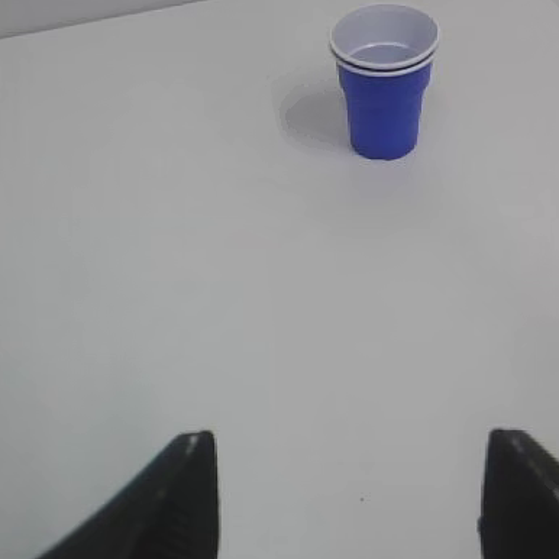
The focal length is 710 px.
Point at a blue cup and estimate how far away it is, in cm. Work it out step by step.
Location: (384, 78)
Edge pixels: (359, 155), (391, 5)
Apparent size = sqrt((391 - 359)^2 + (155 - 5)^2) = 153 px
True size ≈ 10.4 cm
Distance = focal length * true size / apparent size = 710 * 10.4 / 153 = 48.3 cm
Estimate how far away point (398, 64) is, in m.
0.45
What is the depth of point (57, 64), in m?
0.61
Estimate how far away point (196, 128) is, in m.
0.55
